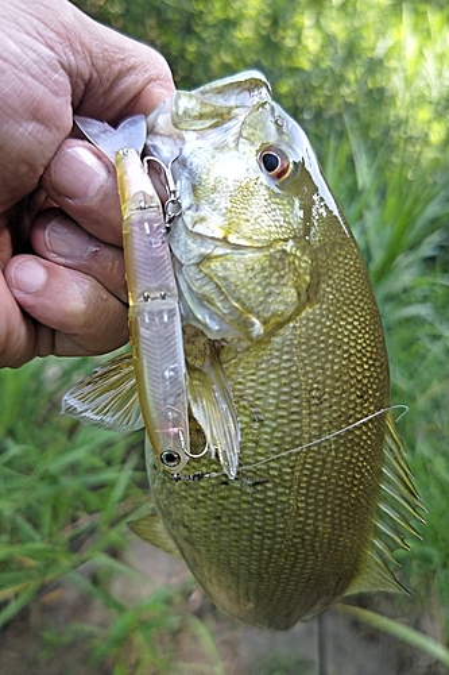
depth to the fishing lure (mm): 280
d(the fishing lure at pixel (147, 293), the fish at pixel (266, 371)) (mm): 52
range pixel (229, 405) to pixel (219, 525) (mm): 49
